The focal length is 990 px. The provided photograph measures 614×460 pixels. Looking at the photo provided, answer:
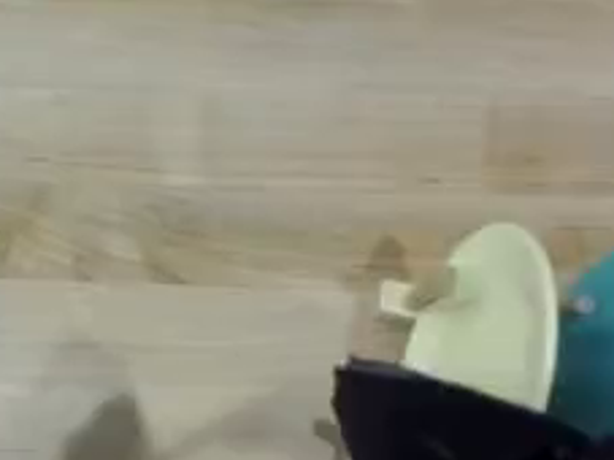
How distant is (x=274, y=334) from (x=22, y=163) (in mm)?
139

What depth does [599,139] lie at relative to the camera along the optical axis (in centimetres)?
48.0

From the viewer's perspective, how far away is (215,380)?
1.412 feet

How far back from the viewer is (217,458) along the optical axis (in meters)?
0.422

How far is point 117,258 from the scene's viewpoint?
43.9 cm

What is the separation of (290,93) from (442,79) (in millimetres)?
68

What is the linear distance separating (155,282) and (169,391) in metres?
0.049

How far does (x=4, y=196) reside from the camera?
439mm

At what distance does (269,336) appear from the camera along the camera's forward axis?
438mm

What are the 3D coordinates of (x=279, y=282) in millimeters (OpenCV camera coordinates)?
(-13, 23, 445)

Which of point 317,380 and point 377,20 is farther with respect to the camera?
point 377,20

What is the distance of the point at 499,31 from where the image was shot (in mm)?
488

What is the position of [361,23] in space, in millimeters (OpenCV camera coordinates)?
(23, -95, 481)

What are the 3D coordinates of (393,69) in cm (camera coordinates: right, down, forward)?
(3.7, -7.3, 47.8)

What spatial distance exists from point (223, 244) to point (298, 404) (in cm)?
7.8

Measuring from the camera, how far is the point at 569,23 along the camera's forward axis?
0.493m

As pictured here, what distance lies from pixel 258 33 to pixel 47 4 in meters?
0.101

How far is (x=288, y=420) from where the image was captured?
1.411 feet

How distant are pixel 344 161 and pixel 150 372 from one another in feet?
0.426
